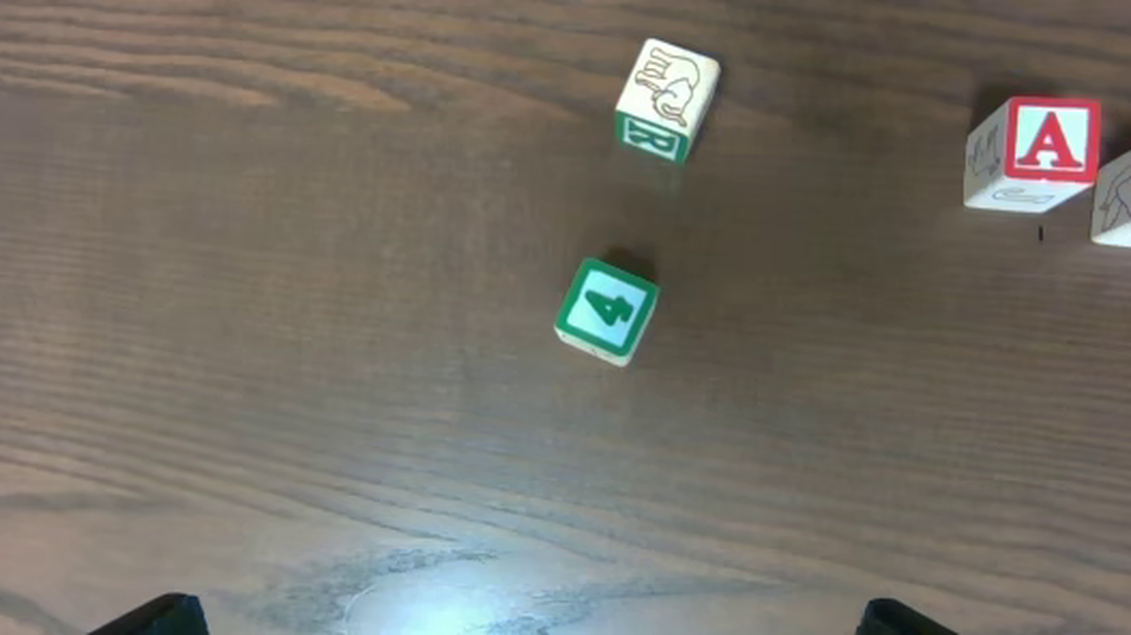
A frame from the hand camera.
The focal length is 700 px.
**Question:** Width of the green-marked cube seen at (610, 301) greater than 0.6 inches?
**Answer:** Yes

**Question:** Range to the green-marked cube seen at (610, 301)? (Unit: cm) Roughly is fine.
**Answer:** 25 centimeters

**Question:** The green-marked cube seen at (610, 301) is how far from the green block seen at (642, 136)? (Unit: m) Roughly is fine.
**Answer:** 0.07 meters

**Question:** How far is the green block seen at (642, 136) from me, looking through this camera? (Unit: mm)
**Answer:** 272 millimeters

